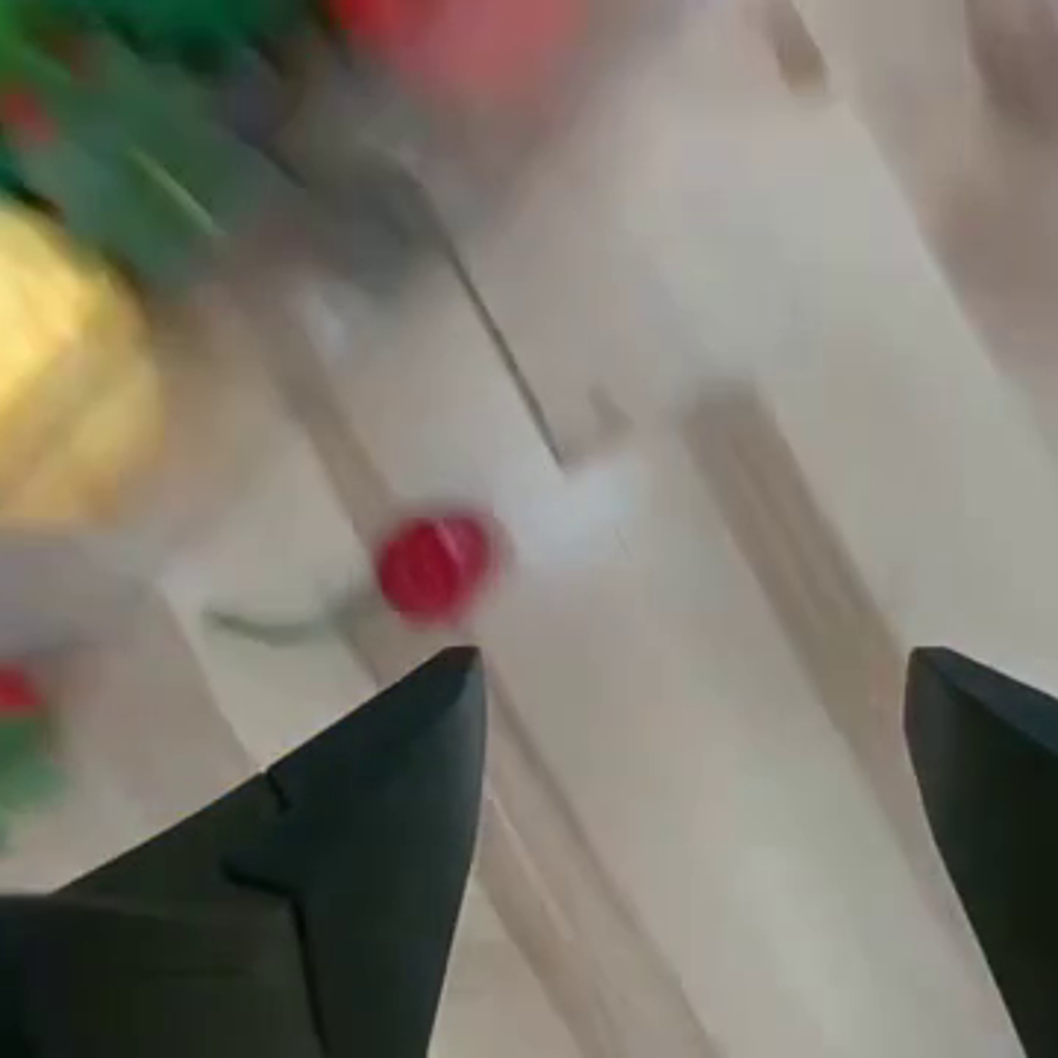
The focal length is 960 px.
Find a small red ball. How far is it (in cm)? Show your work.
Location: (433, 565)
Edges: (377, 583), (495, 556)
Span in pixels = √((495 − 377)² + (583 − 556)²) = 121 px
Physical span ≈ 2.3 cm
Depth = focal length × physical span / span in pixels = 960 × 2.3 / 121 = 18.2 cm
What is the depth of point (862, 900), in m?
0.195
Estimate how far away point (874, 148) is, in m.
0.195
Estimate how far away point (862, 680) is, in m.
0.195
